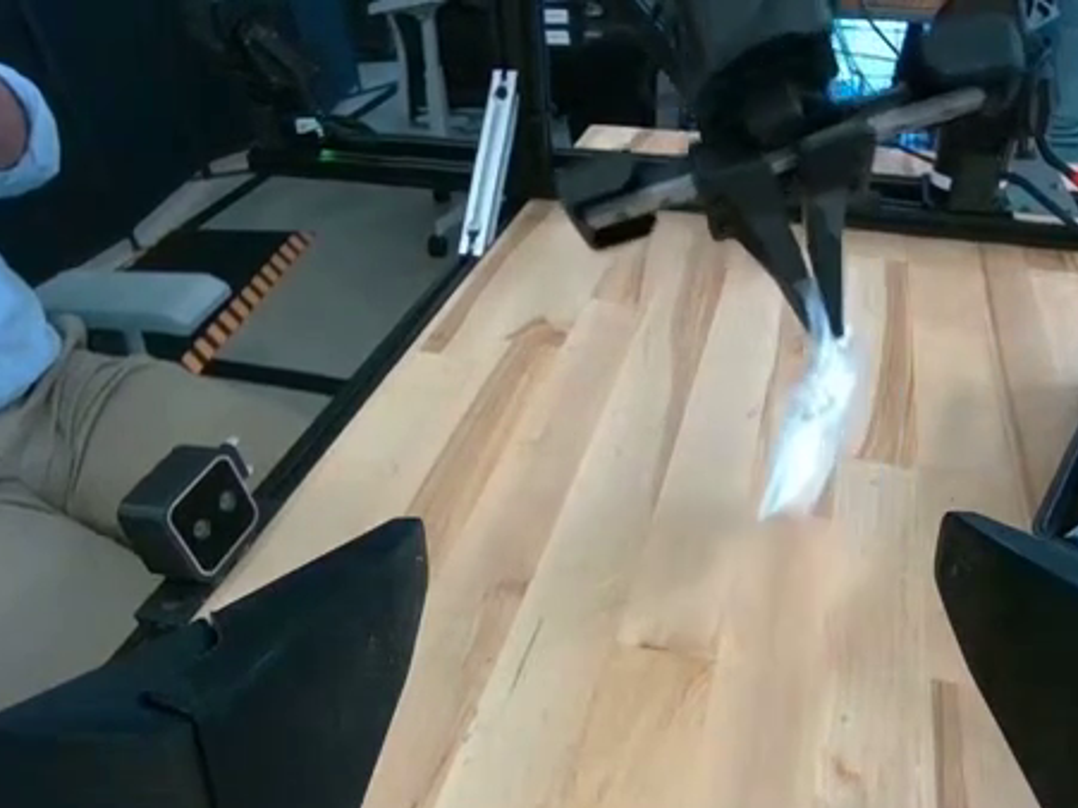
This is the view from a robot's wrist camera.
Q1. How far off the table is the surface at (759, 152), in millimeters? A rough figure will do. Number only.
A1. 170

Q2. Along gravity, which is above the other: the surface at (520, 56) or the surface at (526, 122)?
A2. surface at (520, 56)

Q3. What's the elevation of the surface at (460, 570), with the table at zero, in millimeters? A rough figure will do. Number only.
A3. 0

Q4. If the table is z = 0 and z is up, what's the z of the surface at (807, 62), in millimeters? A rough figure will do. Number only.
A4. 201

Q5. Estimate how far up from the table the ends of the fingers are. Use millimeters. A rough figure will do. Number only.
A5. 203

